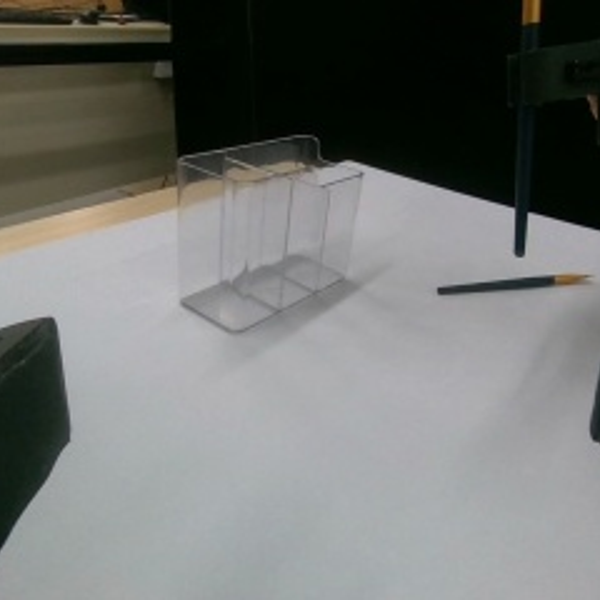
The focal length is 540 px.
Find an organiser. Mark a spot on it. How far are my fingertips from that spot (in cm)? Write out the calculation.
Where the fingertips would meet: at (321, 336), depth ≈ 11.4 cm
Organiser: at (271, 226), depth ≈ 32.7 cm
Forward = object depth - fingertip depth = 32.7 - 11.4 = 21.3 cm
Right of the fingertips ≈ -1.2 cm
Down from the fingertips ≈ -5.2 cm
Distance = √(forward² + right² + down²) = √(21.3² + (-1.2)² + (-5.2)²) = 22.0 cm
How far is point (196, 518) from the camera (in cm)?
22.4
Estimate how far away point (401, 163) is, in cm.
105.9
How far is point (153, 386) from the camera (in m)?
0.30
